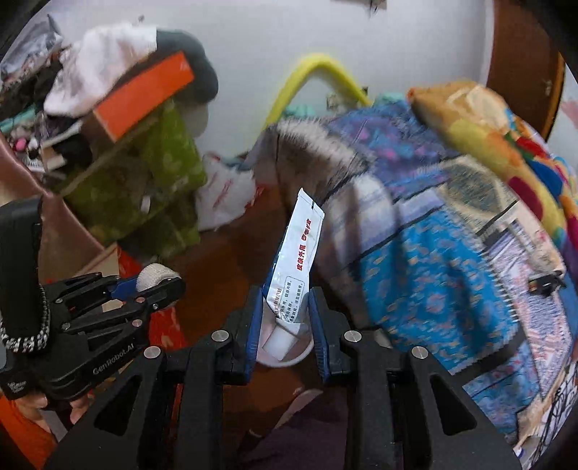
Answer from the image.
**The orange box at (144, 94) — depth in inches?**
13.2 inches

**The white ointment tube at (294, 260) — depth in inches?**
5.4 inches

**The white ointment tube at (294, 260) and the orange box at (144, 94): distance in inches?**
19.2 inches

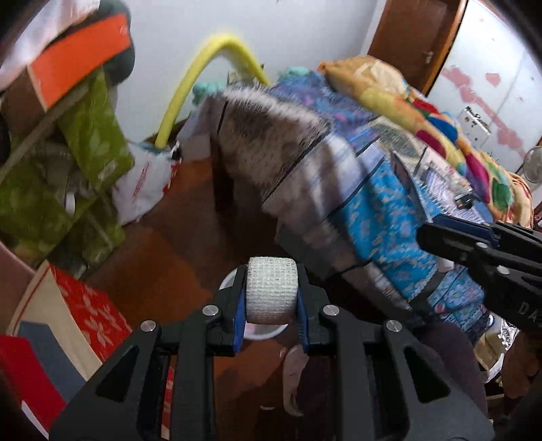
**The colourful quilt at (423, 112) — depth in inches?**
23.5 inches

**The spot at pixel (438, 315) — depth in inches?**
12.1 inches

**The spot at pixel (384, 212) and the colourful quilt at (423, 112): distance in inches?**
25.6 inches

